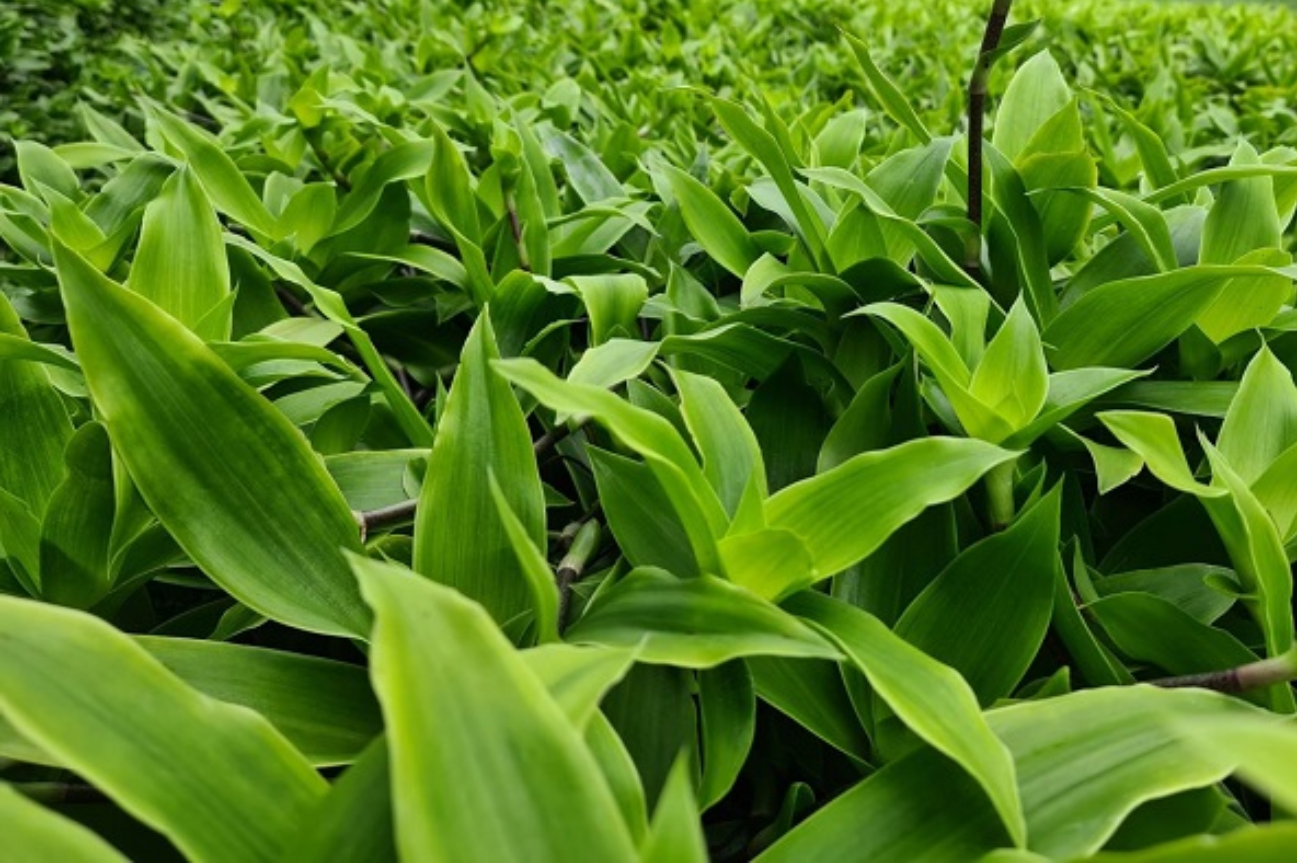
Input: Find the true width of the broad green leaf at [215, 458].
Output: Looks like 7.1 cm.
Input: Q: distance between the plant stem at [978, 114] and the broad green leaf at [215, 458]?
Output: It comes to 47.0 cm.
